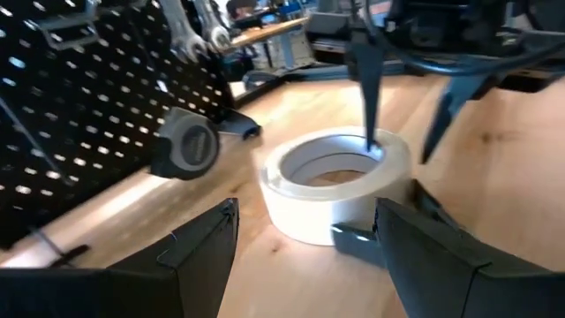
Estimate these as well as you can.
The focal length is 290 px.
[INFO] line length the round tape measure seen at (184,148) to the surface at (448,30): 23 cm
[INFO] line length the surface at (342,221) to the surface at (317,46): 15 cm
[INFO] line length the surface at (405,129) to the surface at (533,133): 11 cm
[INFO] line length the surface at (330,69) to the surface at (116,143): 42 cm
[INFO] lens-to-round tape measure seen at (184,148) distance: 26 cm
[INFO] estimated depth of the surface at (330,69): 58 cm
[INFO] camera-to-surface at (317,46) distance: 24 cm
